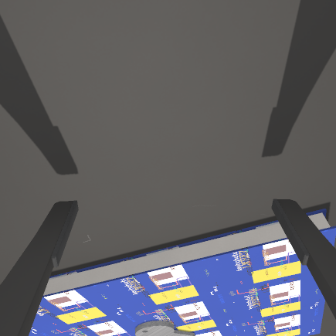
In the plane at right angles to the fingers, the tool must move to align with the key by 0 cm left and 13 cm down.
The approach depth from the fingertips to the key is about 4 cm.
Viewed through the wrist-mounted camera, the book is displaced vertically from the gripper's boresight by 8 cm down.
